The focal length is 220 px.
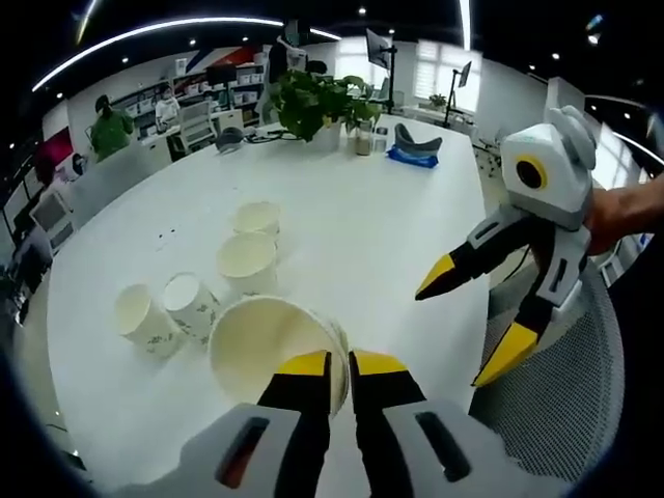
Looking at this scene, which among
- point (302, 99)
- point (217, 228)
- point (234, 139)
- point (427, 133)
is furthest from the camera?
point (427, 133)

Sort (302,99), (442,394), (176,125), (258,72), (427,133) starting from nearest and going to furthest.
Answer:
1. (442,394)
2. (302,99)
3. (427,133)
4. (176,125)
5. (258,72)

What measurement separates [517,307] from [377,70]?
6190 millimetres

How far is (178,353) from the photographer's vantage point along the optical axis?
0.21 m

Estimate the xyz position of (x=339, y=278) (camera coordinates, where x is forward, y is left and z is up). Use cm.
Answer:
(31.9, -0.4, -4.4)

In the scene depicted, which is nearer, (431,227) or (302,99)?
(431,227)

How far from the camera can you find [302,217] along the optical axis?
16.88 inches

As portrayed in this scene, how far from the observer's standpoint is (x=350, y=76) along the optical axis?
575 millimetres

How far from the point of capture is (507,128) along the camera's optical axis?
133.84 inches

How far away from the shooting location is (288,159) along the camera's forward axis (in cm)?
68.2

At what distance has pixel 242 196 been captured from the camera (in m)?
0.49

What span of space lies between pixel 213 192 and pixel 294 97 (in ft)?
1.25

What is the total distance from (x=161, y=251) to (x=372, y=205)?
46.6 centimetres

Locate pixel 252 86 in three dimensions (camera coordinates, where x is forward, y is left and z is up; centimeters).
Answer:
(416.8, 216.5, 413.5)

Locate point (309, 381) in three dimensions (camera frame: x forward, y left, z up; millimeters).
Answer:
(77, 11, -54)

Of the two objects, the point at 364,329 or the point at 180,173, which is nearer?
the point at 364,329

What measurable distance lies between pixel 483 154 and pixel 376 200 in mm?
5278

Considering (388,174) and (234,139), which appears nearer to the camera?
(388,174)

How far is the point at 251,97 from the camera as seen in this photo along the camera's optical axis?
169.38 inches

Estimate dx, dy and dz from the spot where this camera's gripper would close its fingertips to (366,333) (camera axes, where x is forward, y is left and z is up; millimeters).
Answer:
(131, -39, -54)

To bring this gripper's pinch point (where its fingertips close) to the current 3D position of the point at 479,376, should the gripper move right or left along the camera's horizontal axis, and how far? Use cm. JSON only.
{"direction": "right", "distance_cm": 9.7}

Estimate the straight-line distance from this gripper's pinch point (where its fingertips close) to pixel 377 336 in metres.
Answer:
0.15

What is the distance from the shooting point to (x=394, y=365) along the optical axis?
0.08m

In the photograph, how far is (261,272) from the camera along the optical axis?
218 millimetres

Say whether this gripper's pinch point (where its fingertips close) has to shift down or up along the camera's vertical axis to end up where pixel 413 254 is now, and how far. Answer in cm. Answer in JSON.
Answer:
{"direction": "up", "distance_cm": 4.0}

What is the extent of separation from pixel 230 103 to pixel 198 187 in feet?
12.87

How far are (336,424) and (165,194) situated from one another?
741mm
